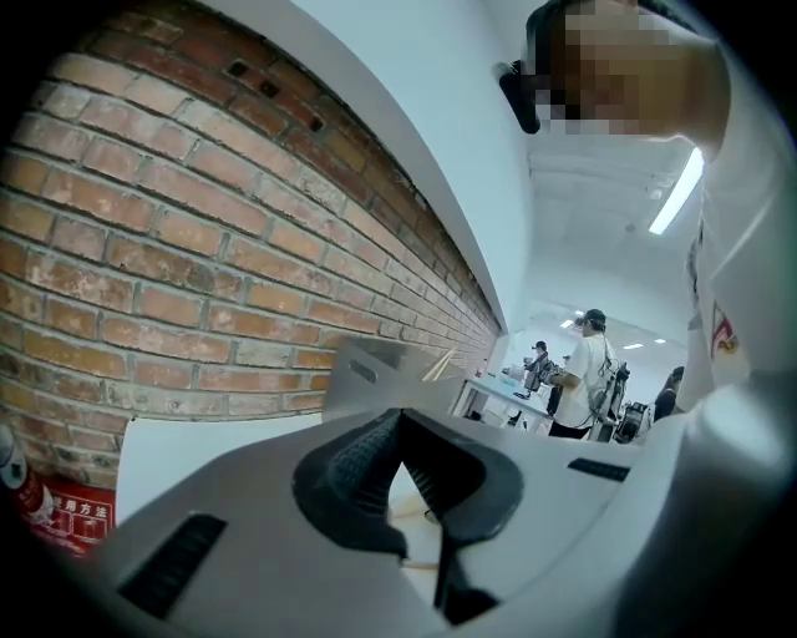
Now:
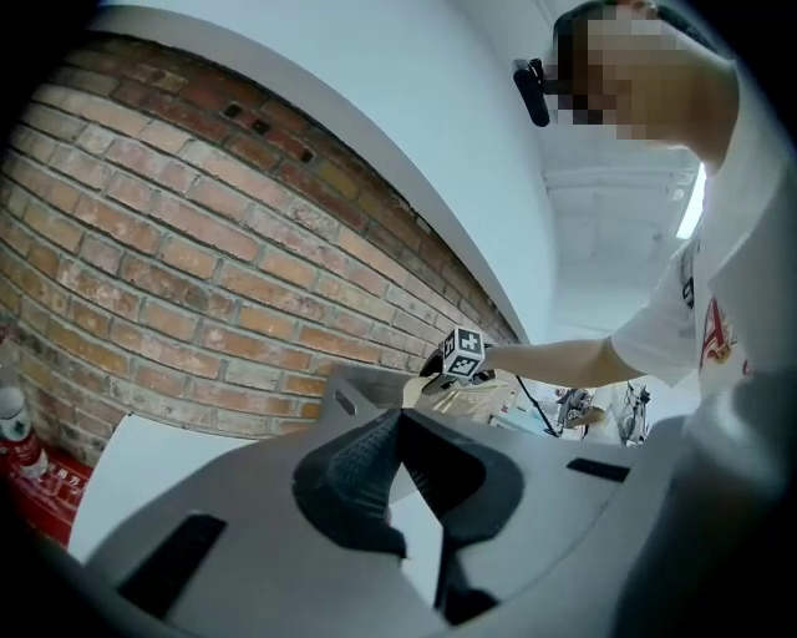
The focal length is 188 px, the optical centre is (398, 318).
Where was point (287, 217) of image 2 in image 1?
[296, 188]
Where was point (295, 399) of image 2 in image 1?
[305, 373]
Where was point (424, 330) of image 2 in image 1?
[416, 302]
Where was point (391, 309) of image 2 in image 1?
[390, 282]
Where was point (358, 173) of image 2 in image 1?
[364, 146]
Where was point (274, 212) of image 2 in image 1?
[283, 183]
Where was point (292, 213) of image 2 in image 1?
[301, 185]
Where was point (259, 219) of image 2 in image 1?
[267, 190]
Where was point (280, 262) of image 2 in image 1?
[290, 236]
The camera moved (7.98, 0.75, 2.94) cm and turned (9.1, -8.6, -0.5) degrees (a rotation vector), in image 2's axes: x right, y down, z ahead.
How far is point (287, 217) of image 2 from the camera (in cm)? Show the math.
Same point in image 1: (296, 188)
Lens distortion: too large to triangulate
Depth by eye ≈ 31.6 cm
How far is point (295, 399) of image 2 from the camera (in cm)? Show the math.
Same point in image 1: (305, 373)
Lens distortion: too large to triangulate
Depth by eye ≈ 38.9 cm
